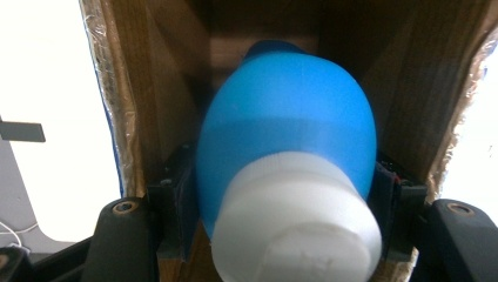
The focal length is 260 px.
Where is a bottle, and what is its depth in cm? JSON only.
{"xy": [285, 149], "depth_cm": 7.1}
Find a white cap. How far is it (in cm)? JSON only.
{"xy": [296, 233], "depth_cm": 5.0}
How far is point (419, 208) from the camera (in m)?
0.074
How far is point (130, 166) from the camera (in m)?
0.078
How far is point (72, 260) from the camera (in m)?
0.064
